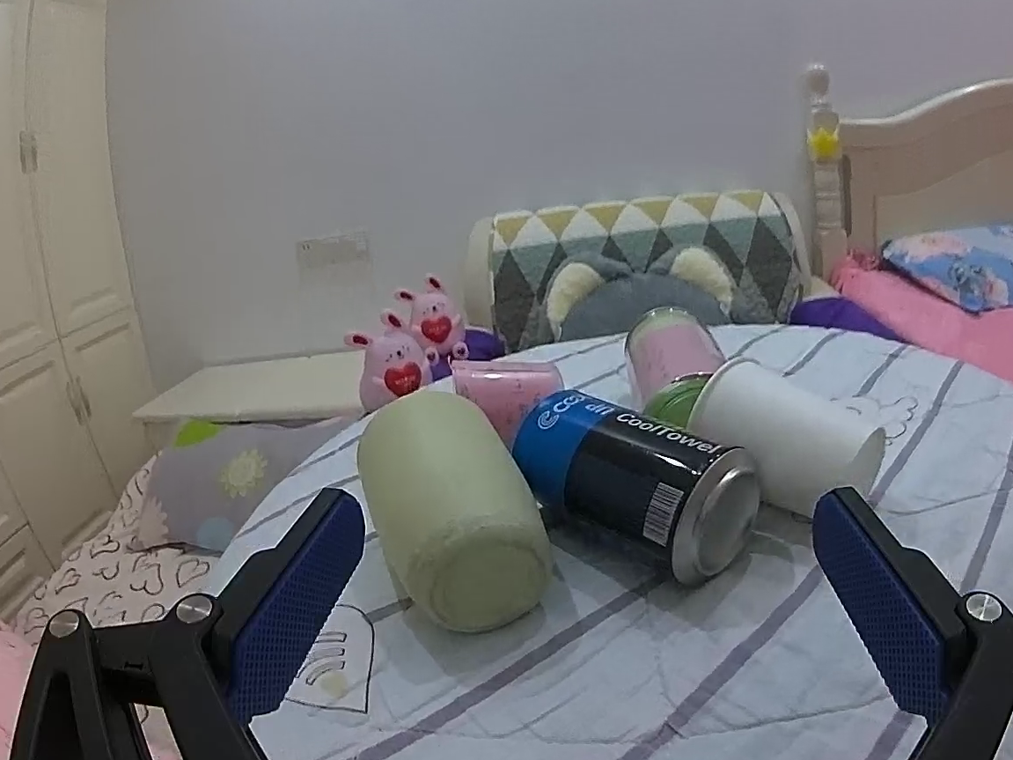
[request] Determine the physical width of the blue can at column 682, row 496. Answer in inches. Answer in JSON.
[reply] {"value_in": 2.1}
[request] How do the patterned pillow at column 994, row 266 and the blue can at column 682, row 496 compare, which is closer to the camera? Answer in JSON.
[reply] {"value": "blue can"}
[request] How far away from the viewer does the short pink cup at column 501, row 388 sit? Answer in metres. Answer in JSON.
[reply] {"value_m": 0.326}
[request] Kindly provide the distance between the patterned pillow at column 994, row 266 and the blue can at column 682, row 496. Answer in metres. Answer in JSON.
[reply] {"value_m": 1.125}
